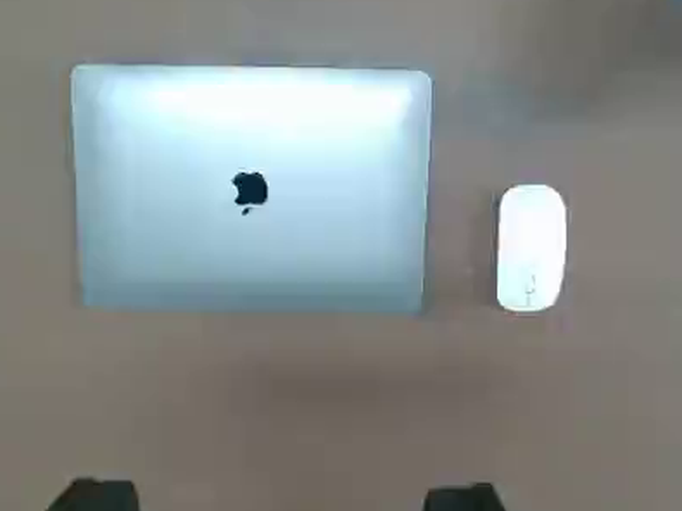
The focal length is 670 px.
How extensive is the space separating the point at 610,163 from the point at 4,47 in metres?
0.530

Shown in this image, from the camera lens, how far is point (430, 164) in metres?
0.587

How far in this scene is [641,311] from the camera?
608mm

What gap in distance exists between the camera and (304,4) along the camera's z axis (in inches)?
22.29

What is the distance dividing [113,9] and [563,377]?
512 millimetres

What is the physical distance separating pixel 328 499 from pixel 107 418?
22.3 cm

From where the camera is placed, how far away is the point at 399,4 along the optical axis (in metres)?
0.568

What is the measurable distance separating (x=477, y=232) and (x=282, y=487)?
0.301m

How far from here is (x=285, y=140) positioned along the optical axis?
0.574 m

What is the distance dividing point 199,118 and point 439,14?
8.66 inches

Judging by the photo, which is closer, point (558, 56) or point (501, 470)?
point (558, 56)

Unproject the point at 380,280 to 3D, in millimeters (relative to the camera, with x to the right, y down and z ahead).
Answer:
(35, 23, 593)

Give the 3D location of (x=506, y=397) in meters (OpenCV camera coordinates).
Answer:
(0.154, 0.133, 0.618)

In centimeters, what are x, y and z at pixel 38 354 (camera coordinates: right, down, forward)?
(-27.8, 9.2, 60.5)

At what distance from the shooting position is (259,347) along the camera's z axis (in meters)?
0.607

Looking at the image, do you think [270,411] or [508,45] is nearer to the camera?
[508,45]

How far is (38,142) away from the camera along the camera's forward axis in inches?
22.75

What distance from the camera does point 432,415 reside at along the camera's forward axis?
0.619 m

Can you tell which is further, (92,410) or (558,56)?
(92,410)

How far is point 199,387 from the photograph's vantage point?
2.006ft

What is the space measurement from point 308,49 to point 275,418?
33.1 cm
